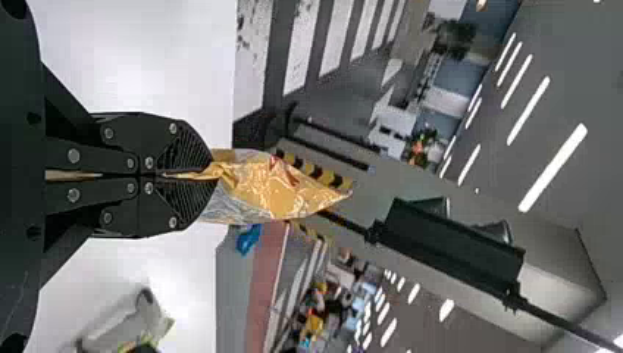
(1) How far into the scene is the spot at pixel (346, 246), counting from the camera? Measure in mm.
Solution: 2913 millimetres
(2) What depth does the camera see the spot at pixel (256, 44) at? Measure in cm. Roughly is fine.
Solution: 205 centimetres
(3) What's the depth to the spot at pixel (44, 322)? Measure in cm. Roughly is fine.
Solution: 51 centimetres
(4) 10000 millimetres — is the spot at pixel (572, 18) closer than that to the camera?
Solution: Yep
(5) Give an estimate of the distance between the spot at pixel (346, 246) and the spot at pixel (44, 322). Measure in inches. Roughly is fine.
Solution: 100 inches
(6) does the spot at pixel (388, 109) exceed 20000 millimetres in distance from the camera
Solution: Nope
